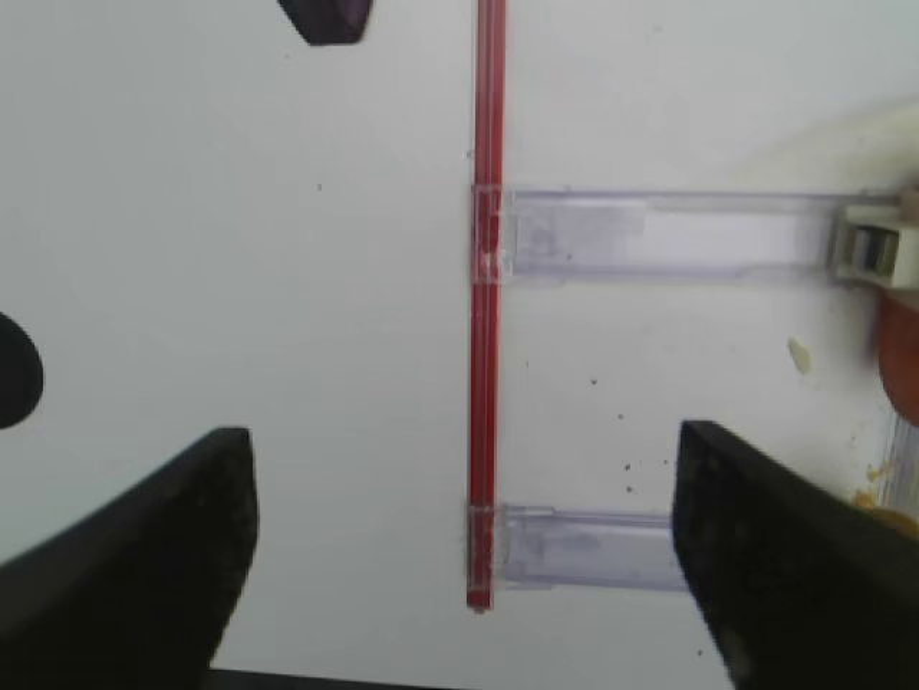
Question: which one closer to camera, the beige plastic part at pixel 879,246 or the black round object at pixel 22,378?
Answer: beige plastic part

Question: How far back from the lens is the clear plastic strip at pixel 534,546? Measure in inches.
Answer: 12.2

